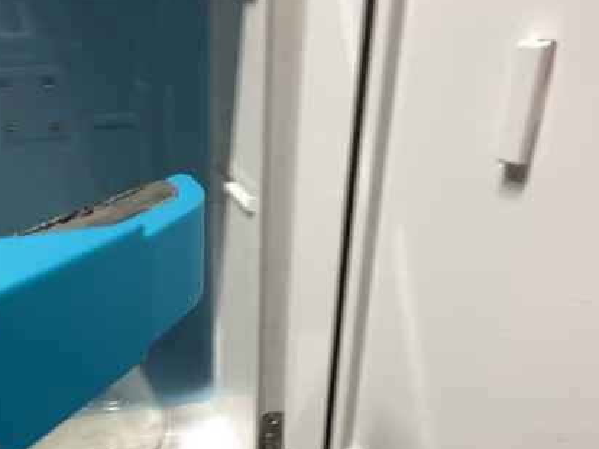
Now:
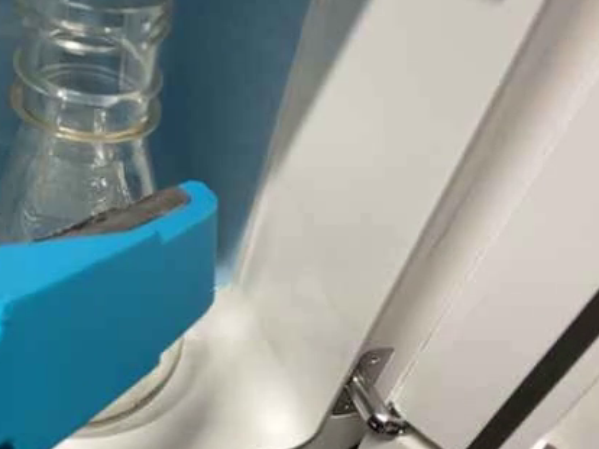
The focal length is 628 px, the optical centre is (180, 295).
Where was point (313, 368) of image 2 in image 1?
[245, 434]
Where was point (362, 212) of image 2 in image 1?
[244, 329]
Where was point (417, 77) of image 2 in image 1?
[244, 254]
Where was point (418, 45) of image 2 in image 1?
[242, 239]
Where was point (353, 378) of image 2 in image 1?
[265, 435]
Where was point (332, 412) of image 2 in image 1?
out of view
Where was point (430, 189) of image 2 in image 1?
[256, 309]
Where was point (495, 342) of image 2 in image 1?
[310, 391]
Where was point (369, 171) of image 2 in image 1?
[242, 306]
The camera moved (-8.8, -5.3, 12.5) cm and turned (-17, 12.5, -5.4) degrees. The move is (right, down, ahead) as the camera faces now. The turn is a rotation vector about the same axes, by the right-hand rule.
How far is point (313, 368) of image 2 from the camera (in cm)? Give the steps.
In image 1: (245, 434)
Lens distortion: small
With the camera's turn undone = (245, 434) rotated by (17, -12.5, 5.4) degrees = (102, 244)
Disparity in x = 102 - 313 = -211 px
Pixels from centre = 102 - 180 = -78 px
Depth = (focal length * move right - pixels from centre * move ahead) / disparity = (628 * (-8.8) - (-78) * 12.5) / (-211) = (-5526.4 - (-975)) / (-211) = -4551.4 / (-211) = 21.6 cm
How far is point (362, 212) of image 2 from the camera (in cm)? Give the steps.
In image 1: (244, 329)
Lens distortion: small
With the camera's turn undone = (244, 329) rotated by (17, -12.5, 5.4) degrees = (111, 138)
Disparity in x = 111 - 362 = -251 px
Pixels from centre = 111 - 180 = -69 px
Depth = (focal length * move right - pixels from centre * move ahead) / disparity = (628 * (-8.8) - (-69) * 12.5) / (-251) = (-5526.4 - (-862.5)) / (-251) = -4663.9 / (-251) = 18.6 cm
